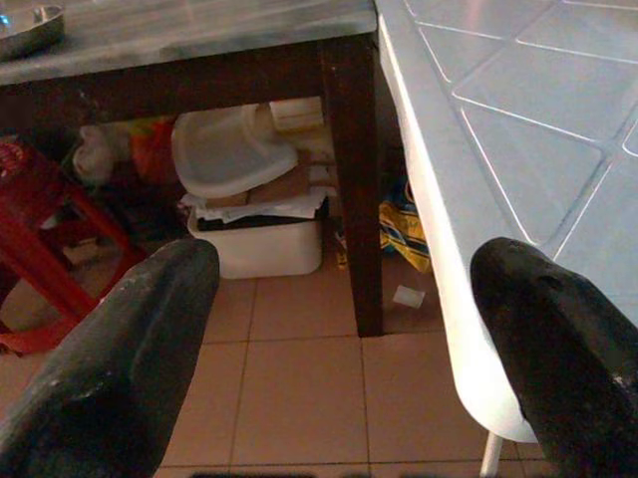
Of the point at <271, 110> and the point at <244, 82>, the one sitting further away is the point at <271, 110>.
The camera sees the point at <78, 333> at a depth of 64 mm.
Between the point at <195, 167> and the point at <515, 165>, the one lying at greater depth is the point at <195, 167>.
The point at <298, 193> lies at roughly 953 mm from the camera.
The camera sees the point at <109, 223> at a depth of 1060 mm.
